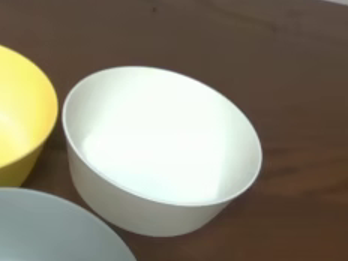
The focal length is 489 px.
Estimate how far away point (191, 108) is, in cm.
32.7
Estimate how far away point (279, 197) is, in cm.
33.2
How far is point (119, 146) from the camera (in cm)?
33.3
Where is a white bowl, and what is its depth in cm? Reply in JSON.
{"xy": [162, 147], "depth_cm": 33.8}
